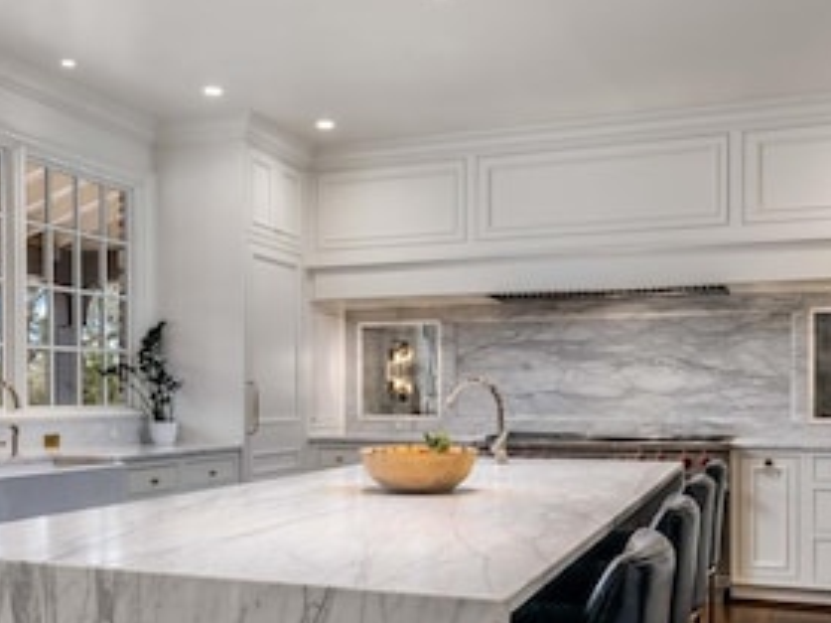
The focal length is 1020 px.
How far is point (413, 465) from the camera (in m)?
2.79
